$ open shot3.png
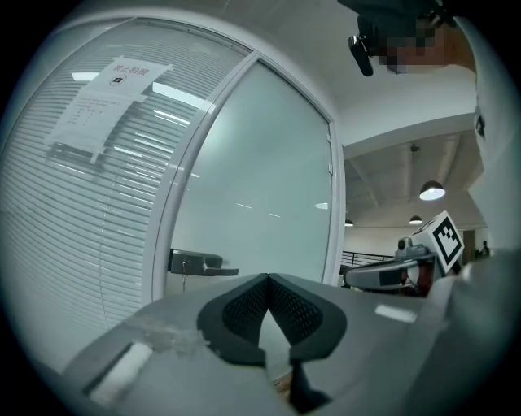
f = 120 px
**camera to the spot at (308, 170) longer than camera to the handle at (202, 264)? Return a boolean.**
True

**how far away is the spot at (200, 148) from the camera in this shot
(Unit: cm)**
35.8

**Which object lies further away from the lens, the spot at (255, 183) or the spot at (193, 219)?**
spot at (255, 183)

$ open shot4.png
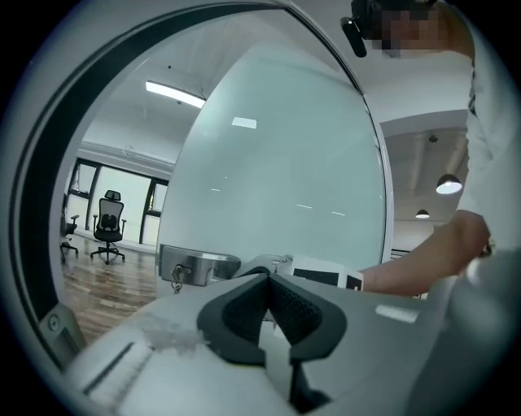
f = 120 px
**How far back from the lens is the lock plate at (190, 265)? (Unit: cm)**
21.7

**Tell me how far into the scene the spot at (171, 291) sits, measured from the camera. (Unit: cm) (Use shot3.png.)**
29.1

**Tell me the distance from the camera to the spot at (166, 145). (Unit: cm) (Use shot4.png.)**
225.2

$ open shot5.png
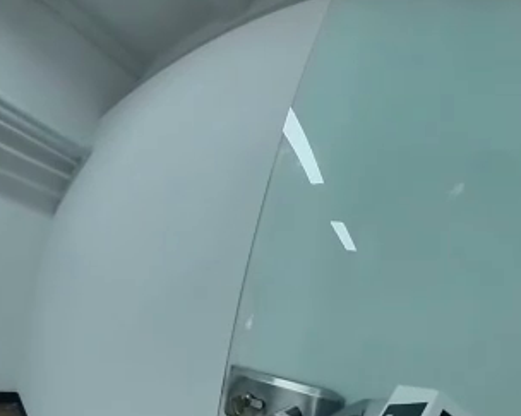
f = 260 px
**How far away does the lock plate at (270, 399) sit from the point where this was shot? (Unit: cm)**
26.6

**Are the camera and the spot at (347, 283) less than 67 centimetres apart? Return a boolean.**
True

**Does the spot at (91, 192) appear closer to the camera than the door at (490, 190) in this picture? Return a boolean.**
False

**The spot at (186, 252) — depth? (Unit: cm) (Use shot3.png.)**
32.7

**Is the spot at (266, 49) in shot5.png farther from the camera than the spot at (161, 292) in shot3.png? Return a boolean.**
True

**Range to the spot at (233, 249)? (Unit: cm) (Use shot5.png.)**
45.4

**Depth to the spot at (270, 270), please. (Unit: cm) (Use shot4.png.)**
17.3

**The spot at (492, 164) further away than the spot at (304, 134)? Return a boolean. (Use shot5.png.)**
False

